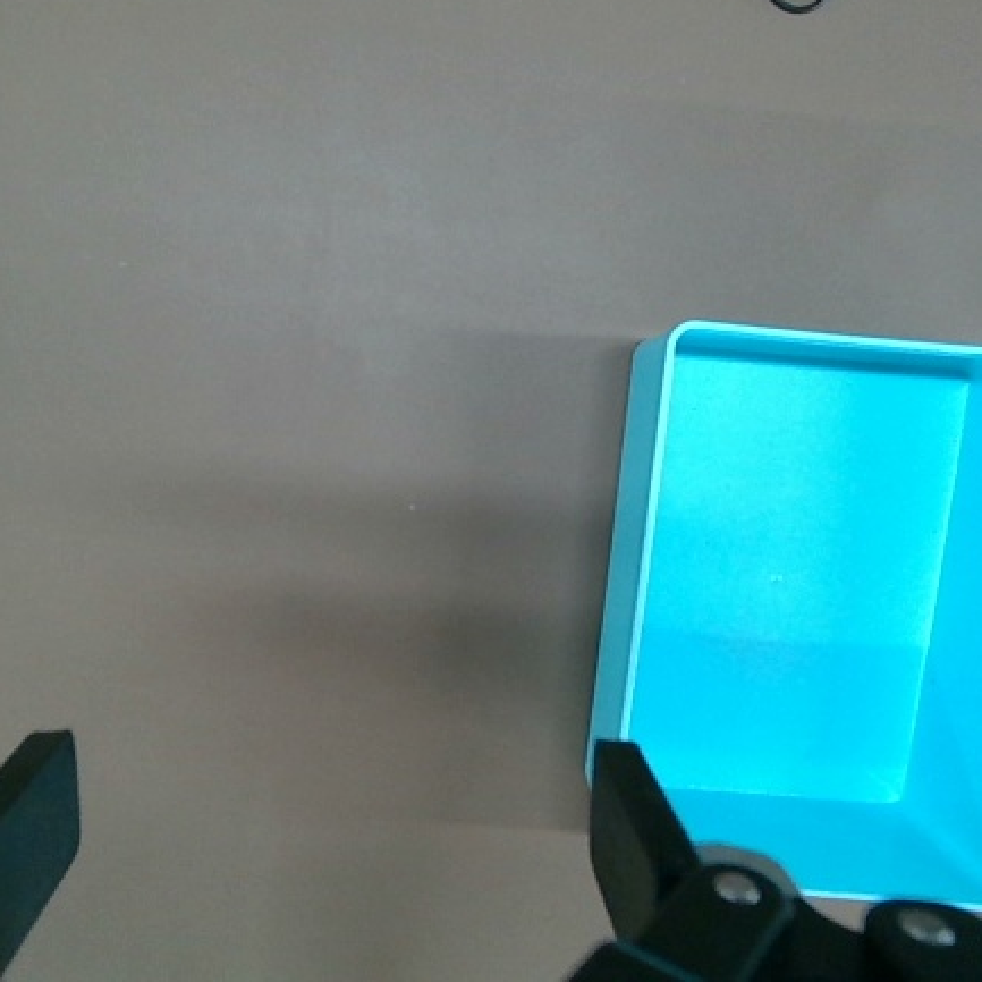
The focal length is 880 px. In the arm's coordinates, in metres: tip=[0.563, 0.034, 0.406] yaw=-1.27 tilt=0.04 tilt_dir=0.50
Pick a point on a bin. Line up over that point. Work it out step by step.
Bin: at (647, 552)
Spot straight below the gripper: (382, 482)
Offset right in the picture: about 0.148 m
Offset up in the picture: about -0.030 m
Picture right, in the arm's axes = (cos(yaw), sin(yaw)) = (cos(-1.27), sin(-1.27)) = (0.296, -0.955)
Picture up, in the arm's axes = (-sin(yaw), cos(yaw)) = (0.955, 0.296)
Move = offset right * picture right + offset up * picture up = 0.148 * (0.296, -0.955) + (-0.030) * (0.955, 0.296) = (0.015, -0.150) m
New position = tip + move = (0.563, 0.034) + (0.015, -0.150) = (0.578, -0.116) m
Distance to move = sqrt(0.015^2 + (-0.150)^2) = 0.151 m
Lined up to begin with (within 0.02 m)? 0.151 >= 0.02, so no
